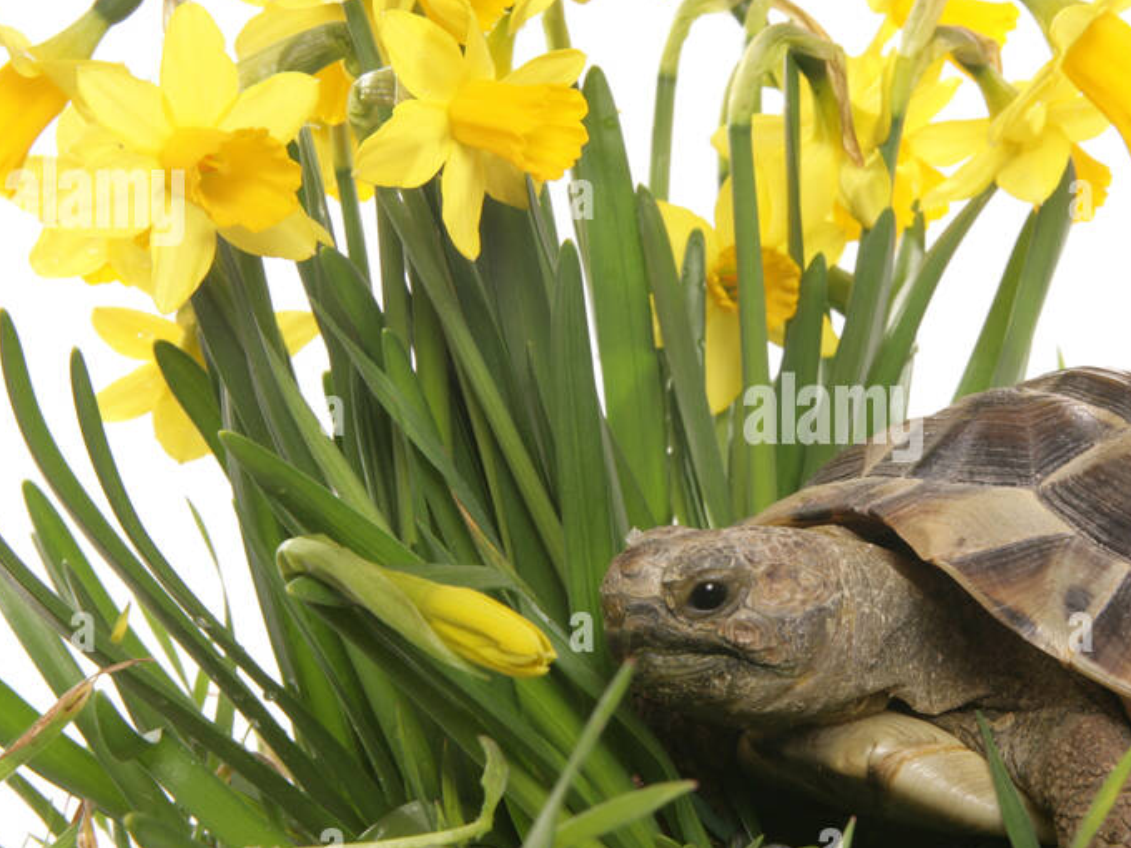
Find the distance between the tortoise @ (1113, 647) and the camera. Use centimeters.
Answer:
34.7 cm.
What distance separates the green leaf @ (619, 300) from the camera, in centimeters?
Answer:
37.4 cm.
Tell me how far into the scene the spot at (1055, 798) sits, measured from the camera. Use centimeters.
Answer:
34.3 cm.
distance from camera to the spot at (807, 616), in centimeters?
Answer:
33.6 cm.
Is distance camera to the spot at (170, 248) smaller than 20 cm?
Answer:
Nope.
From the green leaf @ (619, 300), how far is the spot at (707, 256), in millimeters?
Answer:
32 mm.
